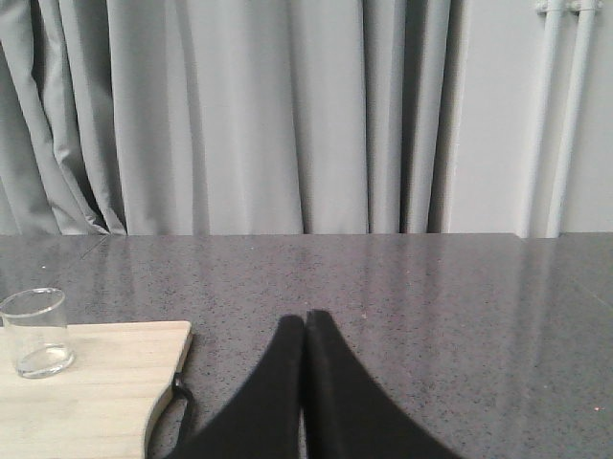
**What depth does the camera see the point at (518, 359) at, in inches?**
I'd say 17.6 in.

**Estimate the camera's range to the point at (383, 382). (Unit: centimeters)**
Estimated at 41.4 cm.

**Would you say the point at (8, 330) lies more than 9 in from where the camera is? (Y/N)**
Y.

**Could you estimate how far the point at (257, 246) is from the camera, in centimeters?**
About 73.6 cm from the camera.

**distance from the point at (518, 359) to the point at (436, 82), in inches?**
Around 17.5 in.

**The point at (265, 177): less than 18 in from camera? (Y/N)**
N.

